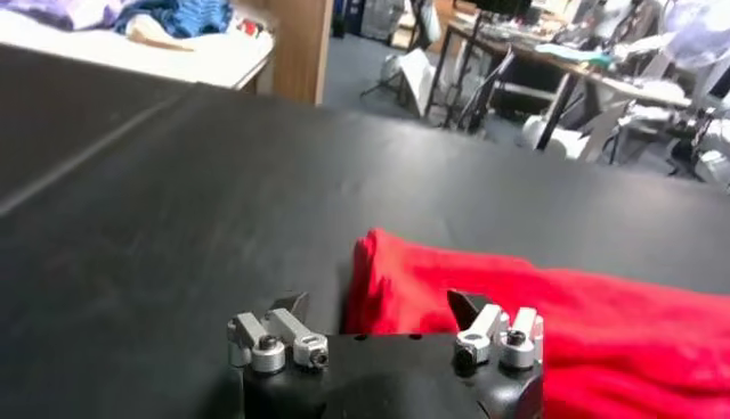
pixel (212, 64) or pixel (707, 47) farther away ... Pixel (707, 47)
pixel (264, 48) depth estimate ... 85.8 centimetres
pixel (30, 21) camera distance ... 63.8 centimetres
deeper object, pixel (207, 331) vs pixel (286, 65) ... Pixel (286, 65)
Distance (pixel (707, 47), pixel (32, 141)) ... 190.6 centimetres
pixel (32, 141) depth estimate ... 34.7 centimetres
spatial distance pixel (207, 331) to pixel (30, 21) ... 74.9 centimetres
